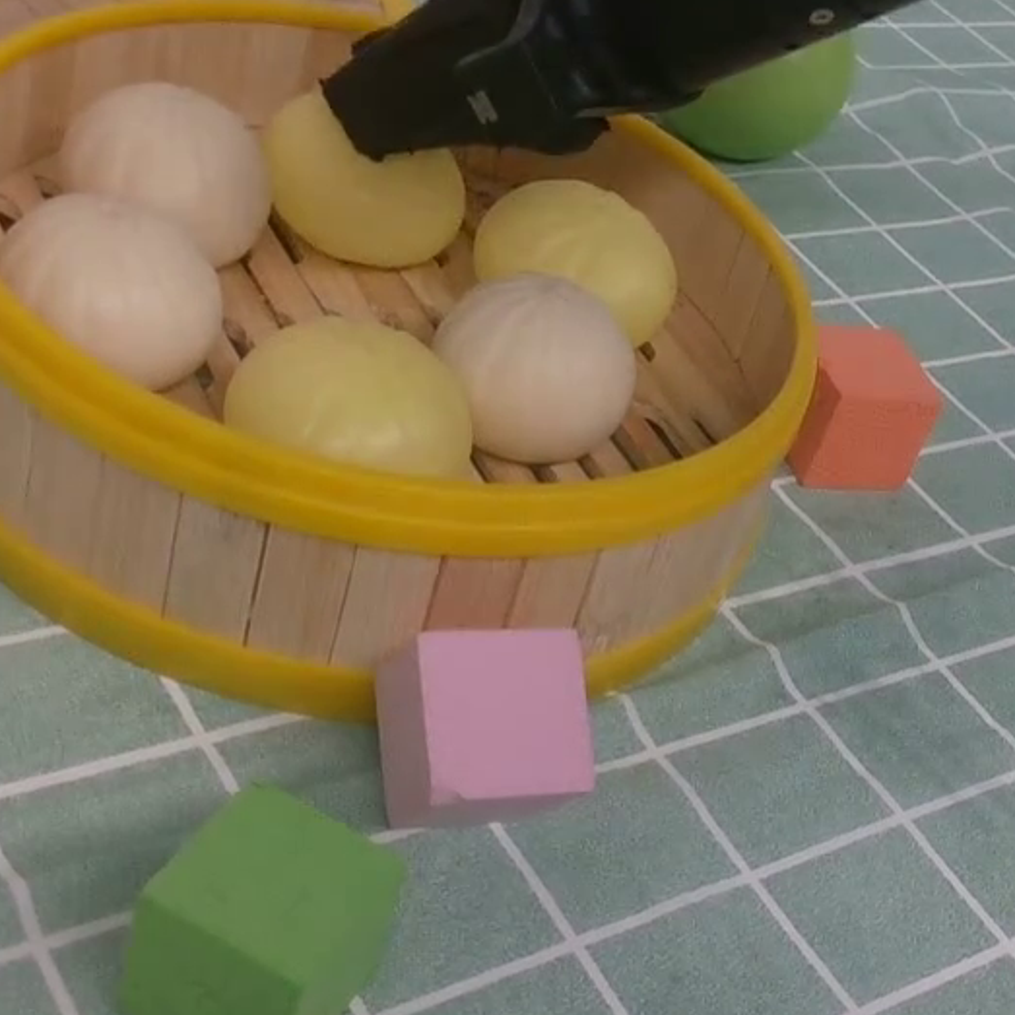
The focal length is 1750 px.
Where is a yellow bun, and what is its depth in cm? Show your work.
Pixel: (375, 210)
Opposite edges: (263, 142), (455, 236)
Size in pixels = √((455 - 263)² + (236 - 142)²) = 214 px
True size ≈ 5.6 cm
Depth = focal length · true size / size in pixels = 1750 · 5.6 / 214 = 45.8 cm
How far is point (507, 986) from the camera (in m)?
0.35
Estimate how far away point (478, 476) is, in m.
0.43
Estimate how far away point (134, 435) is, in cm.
35.0
